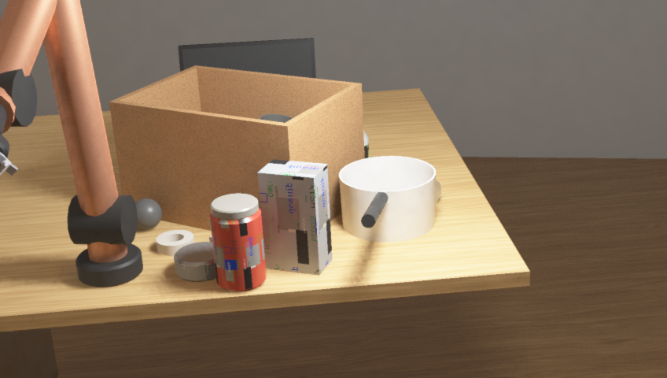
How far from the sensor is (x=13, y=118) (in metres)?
1.33

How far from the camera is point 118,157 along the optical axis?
181.8 centimetres

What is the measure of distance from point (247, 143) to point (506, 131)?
2.61 metres

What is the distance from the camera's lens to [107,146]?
60.12 inches

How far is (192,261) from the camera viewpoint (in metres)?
1.58

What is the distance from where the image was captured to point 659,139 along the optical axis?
4017mm

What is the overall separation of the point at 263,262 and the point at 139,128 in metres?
0.39

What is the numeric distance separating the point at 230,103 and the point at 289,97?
0.14 metres

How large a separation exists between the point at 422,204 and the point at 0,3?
3.13m

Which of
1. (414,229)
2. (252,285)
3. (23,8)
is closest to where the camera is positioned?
(23,8)

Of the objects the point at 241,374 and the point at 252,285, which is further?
the point at 241,374

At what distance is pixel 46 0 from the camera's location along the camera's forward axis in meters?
1.36

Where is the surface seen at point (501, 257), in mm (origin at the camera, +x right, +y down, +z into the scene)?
(275, 113, 1612)

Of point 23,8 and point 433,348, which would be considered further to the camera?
point 433,348

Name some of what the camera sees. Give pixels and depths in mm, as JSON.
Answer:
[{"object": "can", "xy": [195, 262], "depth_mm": 1573}, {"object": "ball", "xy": [148, 213], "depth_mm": 1755}]

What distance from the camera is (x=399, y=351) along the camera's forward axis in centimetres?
277.6

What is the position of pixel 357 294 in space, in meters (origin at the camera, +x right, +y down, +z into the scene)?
(0.038, 0.167, 1.557)

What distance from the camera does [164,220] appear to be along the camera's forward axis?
5.960 ft
